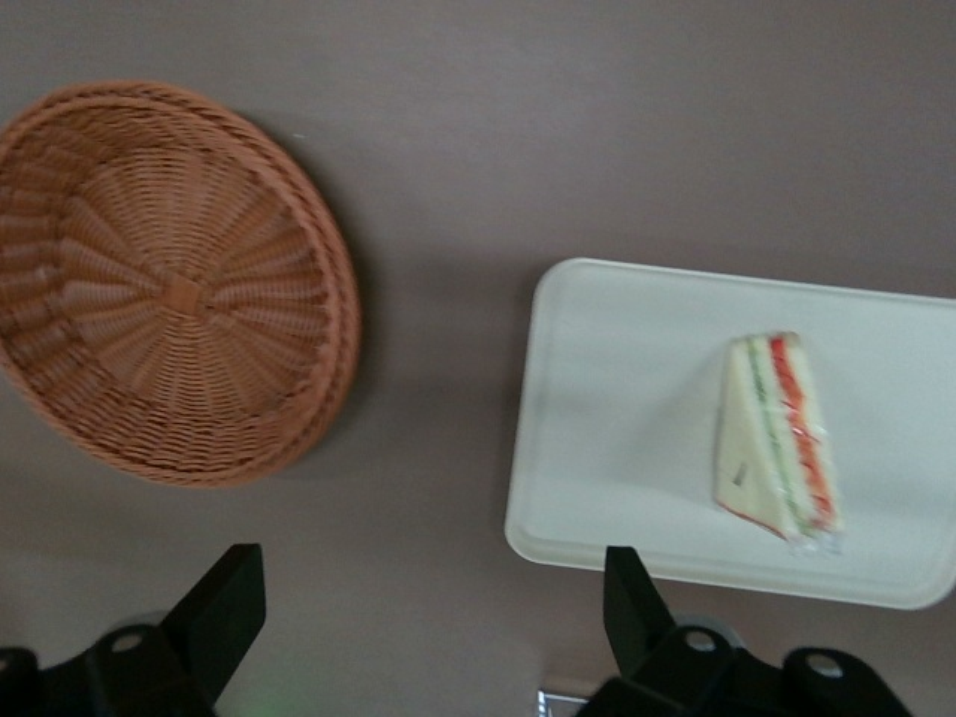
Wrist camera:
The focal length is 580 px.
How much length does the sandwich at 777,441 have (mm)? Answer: 145 millimeters
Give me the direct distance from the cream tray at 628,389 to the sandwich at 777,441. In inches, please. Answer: 4.4 inches
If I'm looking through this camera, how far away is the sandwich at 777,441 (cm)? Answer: 39.9 centimeters
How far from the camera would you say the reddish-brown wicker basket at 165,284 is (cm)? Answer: 44.7 centimeters
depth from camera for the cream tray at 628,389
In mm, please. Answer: 456 millimeters
